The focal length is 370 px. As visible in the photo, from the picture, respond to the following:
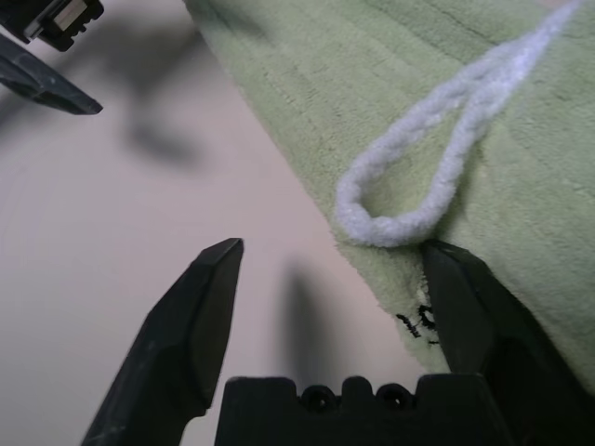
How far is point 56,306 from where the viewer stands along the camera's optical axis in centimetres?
19.0

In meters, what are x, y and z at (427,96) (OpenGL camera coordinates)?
(0.052, 0.050, -0.142)

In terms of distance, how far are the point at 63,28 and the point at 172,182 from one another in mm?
104

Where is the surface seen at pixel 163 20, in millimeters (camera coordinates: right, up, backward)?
(-96, 151, -269)

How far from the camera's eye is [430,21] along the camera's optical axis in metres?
0.164

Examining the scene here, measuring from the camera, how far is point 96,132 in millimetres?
240

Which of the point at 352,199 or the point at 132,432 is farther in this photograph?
the point at 352,199

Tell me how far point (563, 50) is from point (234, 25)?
0.178 meters

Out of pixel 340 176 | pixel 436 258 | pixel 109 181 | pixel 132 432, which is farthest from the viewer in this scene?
pixel 109 181

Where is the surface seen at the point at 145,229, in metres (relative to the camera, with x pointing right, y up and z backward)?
(-0.077, -0.003, -0.192)

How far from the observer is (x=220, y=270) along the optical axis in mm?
100

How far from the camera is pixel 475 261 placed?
0.097 meters

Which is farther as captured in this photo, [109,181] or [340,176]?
[109,181]

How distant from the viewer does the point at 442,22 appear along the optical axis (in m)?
0.161

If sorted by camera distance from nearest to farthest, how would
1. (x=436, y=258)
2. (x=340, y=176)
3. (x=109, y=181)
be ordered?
(x=436, y=258) → (x=340, y=176) → (x=109, y=181)

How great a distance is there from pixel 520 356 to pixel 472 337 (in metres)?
0.014

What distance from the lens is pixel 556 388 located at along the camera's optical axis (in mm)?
66

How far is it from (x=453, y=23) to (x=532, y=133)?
0.240 feet

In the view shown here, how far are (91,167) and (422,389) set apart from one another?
0.755 ft

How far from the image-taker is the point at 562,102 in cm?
11.4

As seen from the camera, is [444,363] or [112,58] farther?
[112,58]

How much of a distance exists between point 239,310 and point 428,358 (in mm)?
76

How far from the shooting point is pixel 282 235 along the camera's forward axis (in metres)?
0.164
